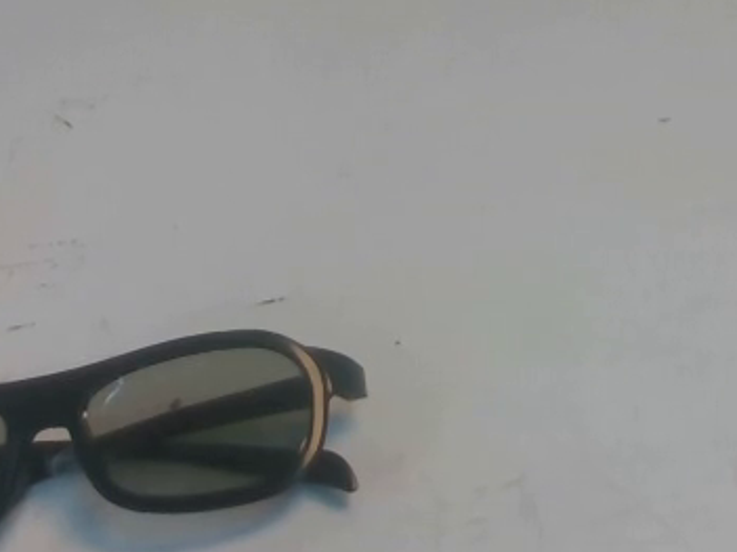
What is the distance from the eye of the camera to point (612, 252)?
381 millimetres

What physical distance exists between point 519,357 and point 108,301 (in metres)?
0.135

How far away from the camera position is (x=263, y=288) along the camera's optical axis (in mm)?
397

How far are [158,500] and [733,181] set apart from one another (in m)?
0.203

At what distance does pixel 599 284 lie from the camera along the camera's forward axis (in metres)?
0.372

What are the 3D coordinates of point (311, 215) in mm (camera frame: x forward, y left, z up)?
(422, 18, 20)

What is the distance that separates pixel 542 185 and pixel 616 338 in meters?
0.077

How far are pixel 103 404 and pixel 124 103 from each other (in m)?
0.185

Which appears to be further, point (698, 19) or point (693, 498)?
point (698, 19)

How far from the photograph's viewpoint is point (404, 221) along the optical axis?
41.1 centimetres

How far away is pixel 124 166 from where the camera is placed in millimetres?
464

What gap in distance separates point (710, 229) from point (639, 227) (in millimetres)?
21

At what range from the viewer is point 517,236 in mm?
395

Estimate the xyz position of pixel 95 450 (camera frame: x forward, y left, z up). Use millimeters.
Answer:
(335, 71, -46)

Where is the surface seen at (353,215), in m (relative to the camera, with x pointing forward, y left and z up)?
(0.418, 0.005, 0.020)

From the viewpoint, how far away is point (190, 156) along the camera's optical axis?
0.461m

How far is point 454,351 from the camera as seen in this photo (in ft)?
1.183

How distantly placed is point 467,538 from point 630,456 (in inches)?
1.87

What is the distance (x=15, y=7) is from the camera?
1.891ft

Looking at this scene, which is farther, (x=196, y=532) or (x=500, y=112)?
(x=500, y=112)

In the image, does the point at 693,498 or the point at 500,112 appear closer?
the point at 693,498
